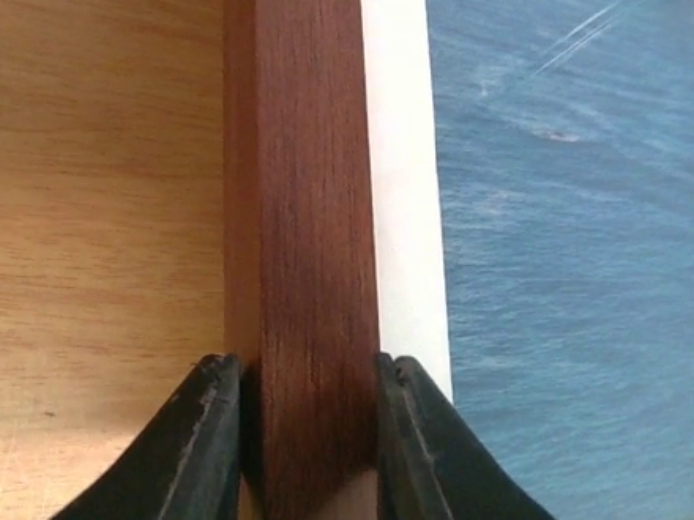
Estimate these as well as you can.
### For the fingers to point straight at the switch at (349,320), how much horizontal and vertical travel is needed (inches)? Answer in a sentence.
I'd need a view that shows the switch, and this one doesn't.

